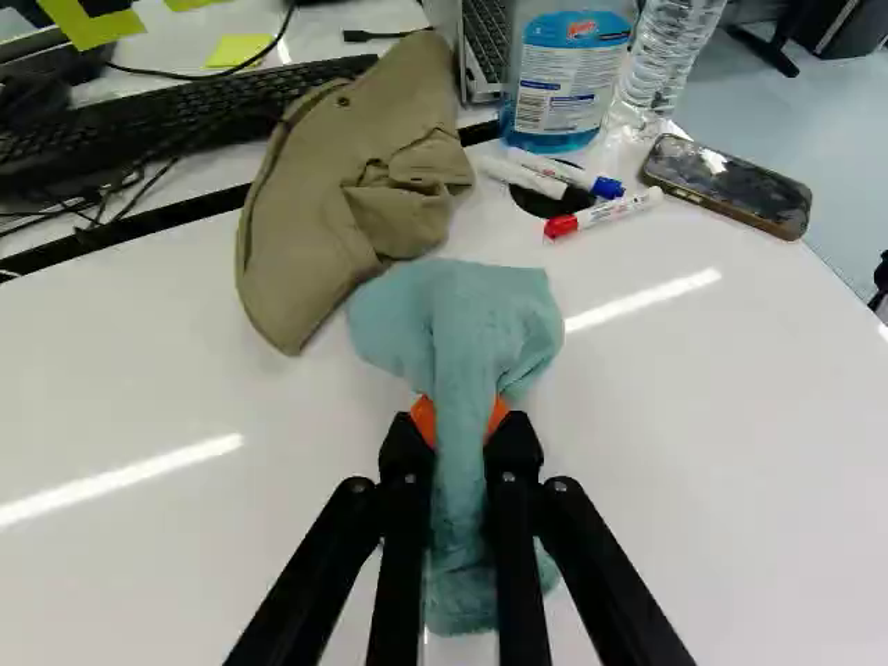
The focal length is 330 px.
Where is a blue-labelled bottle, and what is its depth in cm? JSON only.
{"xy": [566, 83], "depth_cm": 30.1}
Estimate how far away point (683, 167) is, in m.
0.336
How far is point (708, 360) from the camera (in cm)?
25.8
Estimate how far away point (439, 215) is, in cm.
28.8
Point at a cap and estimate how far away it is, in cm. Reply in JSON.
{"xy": [354, 181], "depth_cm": 29.7}
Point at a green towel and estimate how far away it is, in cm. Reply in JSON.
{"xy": [472, 326], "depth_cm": 13.6}
